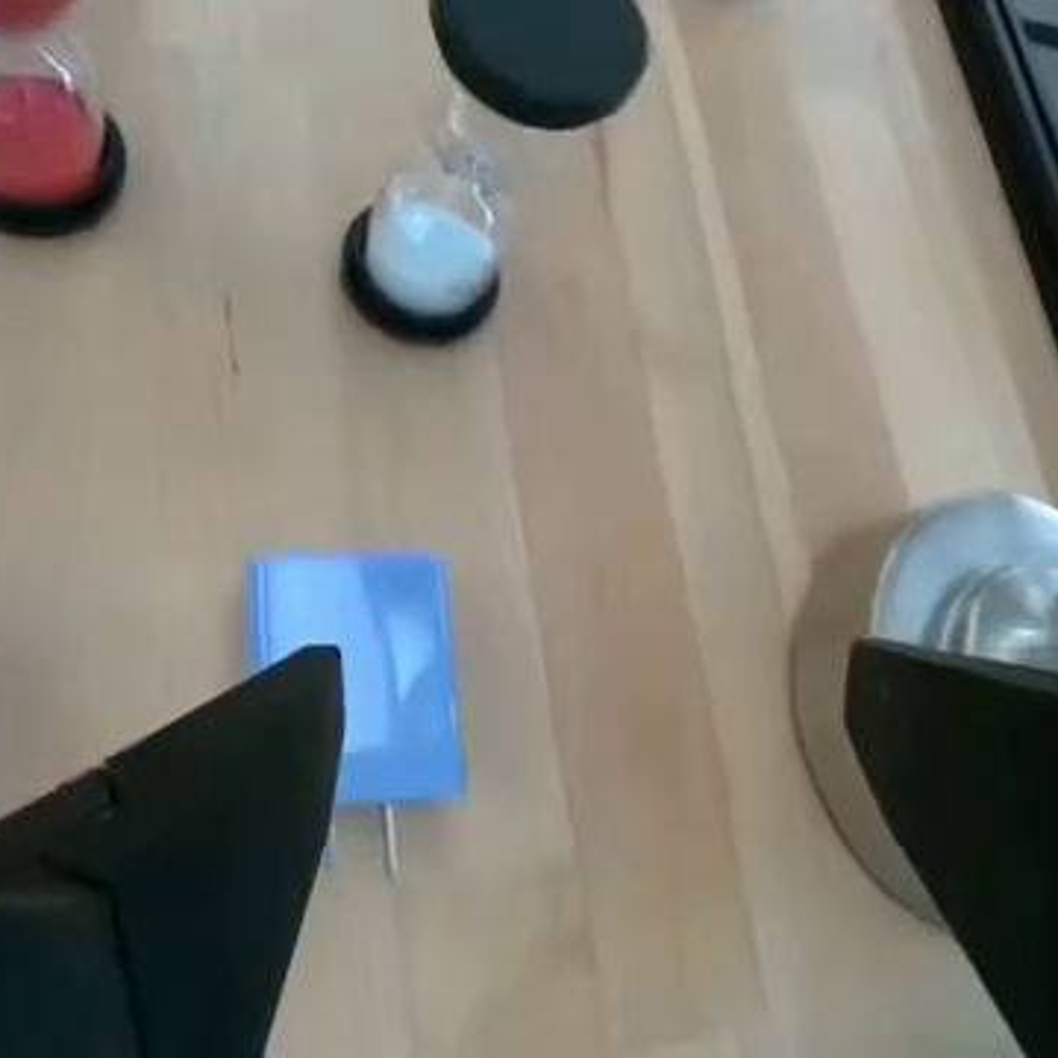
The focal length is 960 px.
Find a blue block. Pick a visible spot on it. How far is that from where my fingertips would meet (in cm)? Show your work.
Where the fingertips would meet: at (611, 688), depth ≈ 10.9 cm
Blue block: at (357, 601), depth ≈ 21.3 cm
Forward = object depth - fingertip depth = 21.3 - 10.9 = 10.4 cm
Right of the fingertips ≈ -4.7 cm
Down from the fingertips ≈ -0.2 cm
Distance = sqrt(forward^2 + right^2 + down^2) = sqrt(10.4^2 + (-4.7)^2 + (-0.2)^2) = 11.4 cm
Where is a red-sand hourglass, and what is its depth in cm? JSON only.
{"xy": [24, 145], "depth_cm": 22.6}
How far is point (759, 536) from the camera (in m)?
0.294
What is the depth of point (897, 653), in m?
0.095
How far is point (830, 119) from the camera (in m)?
0.372
